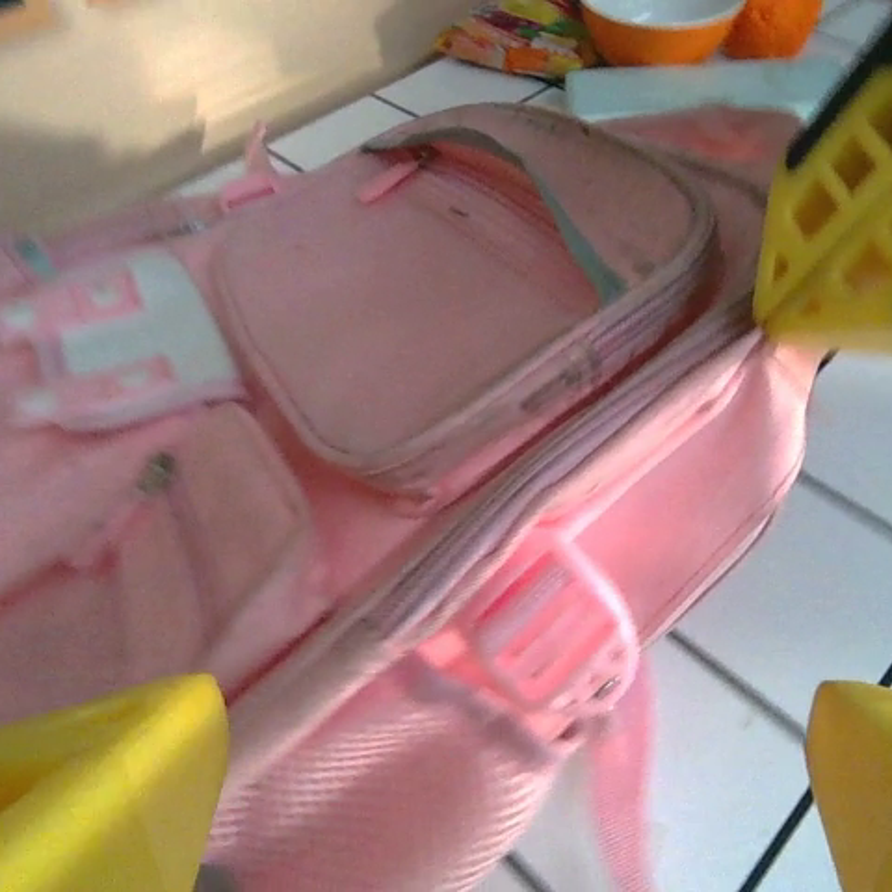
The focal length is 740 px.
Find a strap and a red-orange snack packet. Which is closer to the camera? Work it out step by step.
Strap: pixel (606, 283), depth: about 21.4 cm
Red-orange snack packet: pixel (536, 38), depth: about 55.1 cm
Comparison: 21.4 < 55.1
Answer: strap
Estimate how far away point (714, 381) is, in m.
0.175
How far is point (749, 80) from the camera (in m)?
0.500
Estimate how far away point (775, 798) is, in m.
0.247
